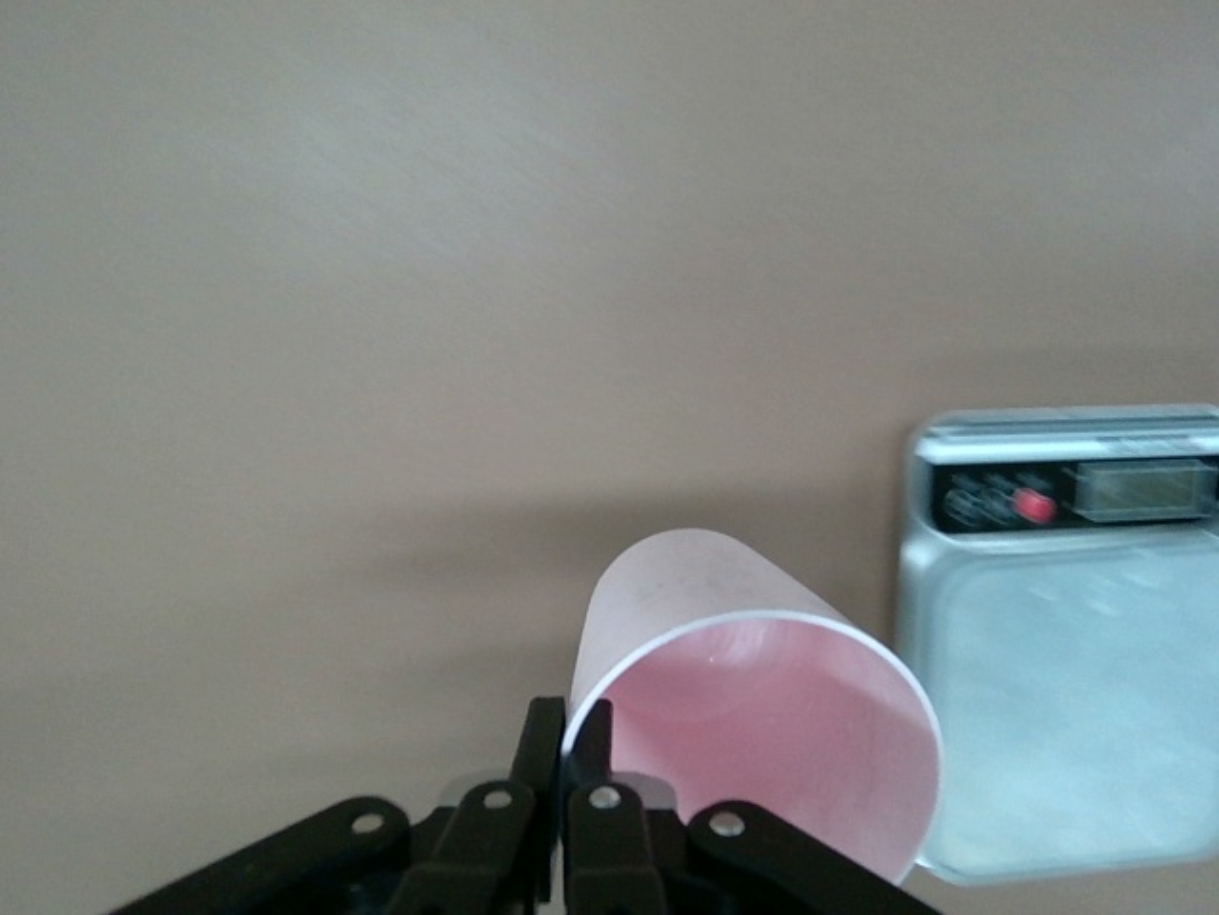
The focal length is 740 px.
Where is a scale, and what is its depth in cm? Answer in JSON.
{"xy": [1059, 589], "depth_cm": 29.2}
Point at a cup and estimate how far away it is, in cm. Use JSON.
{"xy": [747, 691], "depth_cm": 21.7}
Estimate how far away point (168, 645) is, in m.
0.291
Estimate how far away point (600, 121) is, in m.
0.269
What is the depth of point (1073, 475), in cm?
29.2
